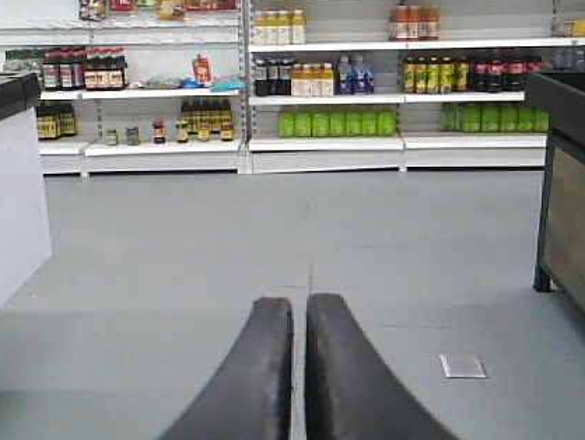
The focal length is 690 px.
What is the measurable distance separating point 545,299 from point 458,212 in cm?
93.1

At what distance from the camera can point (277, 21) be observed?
12.272ft

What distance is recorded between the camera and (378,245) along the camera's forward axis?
9.366ft

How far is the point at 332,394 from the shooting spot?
0.284 feet

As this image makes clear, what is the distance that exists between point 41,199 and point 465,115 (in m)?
2.775

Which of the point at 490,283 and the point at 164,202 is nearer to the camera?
the point at 490,283

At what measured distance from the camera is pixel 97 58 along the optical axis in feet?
12.698

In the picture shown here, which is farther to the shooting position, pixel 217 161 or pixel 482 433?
pixel 217 161

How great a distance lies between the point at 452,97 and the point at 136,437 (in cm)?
276.6

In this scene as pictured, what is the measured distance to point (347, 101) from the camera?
3860mm

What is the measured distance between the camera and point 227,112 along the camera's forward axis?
4044 millimetres

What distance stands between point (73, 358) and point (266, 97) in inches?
88.52

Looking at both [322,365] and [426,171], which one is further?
[426,171]

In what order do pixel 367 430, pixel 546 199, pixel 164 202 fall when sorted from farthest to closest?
pixel 164 202 → pixel 546 199 → pixel 367 430

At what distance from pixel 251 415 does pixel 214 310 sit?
7.459 feet

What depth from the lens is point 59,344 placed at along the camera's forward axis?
2.136m

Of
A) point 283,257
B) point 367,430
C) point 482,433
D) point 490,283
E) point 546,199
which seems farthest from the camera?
point 283,257

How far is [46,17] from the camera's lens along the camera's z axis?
13.344 feet

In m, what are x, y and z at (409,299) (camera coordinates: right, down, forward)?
(0.395, 0.268, 2.375)

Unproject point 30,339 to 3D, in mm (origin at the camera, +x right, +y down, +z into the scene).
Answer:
(-808, 366, 2171)

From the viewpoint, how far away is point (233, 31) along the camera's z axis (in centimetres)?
404.7

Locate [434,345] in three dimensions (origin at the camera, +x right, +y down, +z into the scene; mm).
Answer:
(419, 369, 2081)

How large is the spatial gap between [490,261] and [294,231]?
32.73 inches
